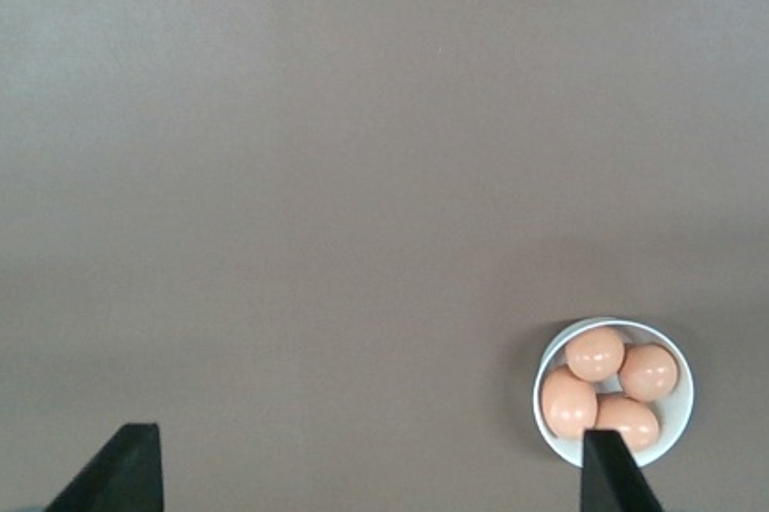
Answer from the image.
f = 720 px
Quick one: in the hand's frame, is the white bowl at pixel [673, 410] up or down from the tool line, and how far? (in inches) 6.0 down
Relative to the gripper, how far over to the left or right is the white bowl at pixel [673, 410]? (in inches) 7.9 to the right
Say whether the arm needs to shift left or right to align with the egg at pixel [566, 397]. right
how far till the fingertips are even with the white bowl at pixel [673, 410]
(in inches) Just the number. 13.9
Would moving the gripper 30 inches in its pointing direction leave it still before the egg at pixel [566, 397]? no
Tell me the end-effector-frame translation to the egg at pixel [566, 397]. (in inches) 4.6 to the right, 5.5 down and 13.6 forward
